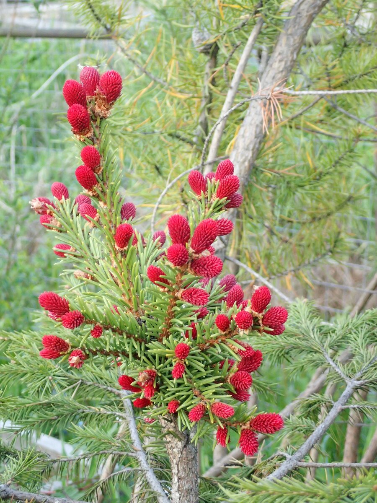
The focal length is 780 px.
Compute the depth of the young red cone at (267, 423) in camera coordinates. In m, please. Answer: 0.545
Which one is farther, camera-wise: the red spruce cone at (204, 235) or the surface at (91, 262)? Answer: surface at (91, 262)
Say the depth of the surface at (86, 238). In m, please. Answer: 0.616
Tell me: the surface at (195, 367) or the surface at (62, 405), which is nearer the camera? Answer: surface at (195, 367)
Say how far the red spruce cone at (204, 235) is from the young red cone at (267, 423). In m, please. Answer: 0.142
